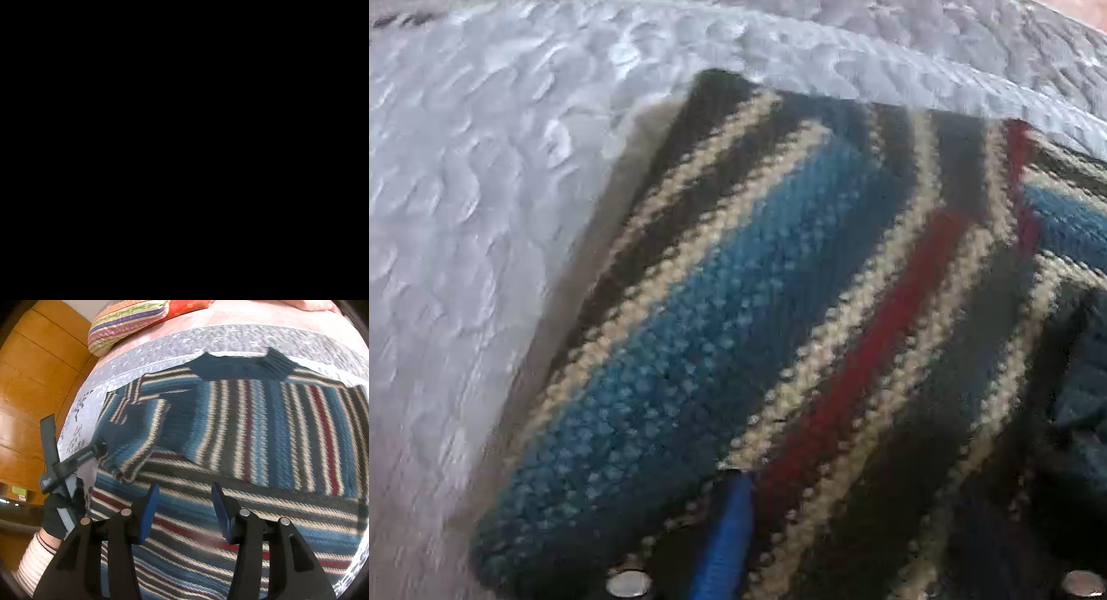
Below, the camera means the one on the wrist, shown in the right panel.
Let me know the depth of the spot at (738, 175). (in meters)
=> about 0.15 meters
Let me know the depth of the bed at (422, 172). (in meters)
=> about 0.18 meters
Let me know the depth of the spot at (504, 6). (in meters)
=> about 0.24 meters
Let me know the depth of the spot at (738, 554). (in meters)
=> about 0.10 meters
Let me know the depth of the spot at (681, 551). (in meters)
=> about 0.09 meters
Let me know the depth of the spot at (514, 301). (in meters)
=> about 0.15 meters
